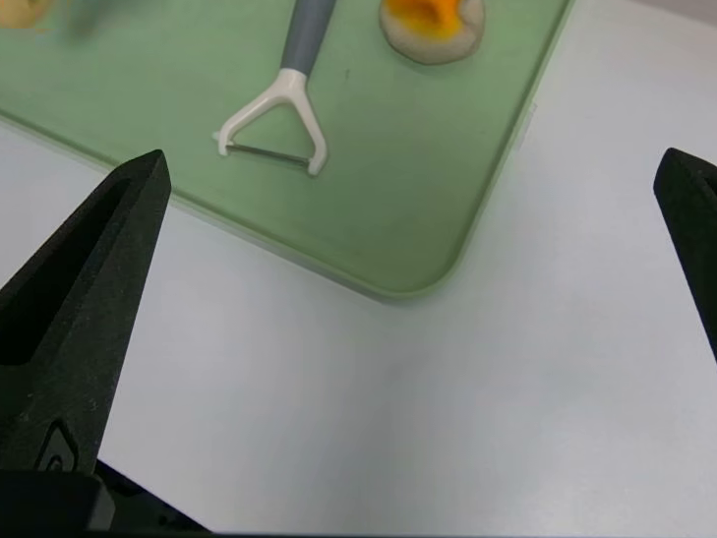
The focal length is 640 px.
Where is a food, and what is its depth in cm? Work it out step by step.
Position in the image: (431, 3)
Edge pixels: (379, 19), (484, 9)
Apparent span = sqrt((484 - 379)**2 + (19 - 9)**2) = 105 px
True span ~ 5.9 cm
Depth = focal length * true span / apparent span = 640 * 5.9 / 105 = 36.0 cm
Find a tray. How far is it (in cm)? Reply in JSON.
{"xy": [150, 54], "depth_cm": 41.5}
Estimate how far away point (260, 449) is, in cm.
33.2
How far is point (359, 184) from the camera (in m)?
0.367
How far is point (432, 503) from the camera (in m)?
0.312
